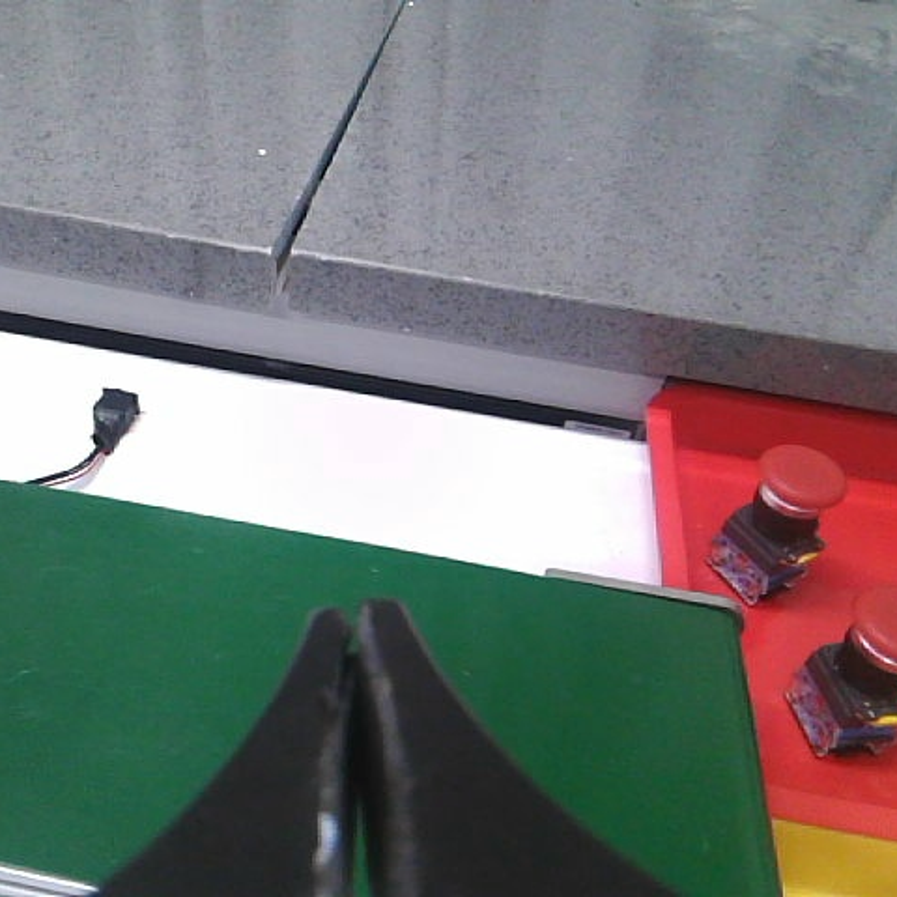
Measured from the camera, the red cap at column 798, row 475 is forty-one centimetres away.
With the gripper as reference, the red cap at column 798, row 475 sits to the right.
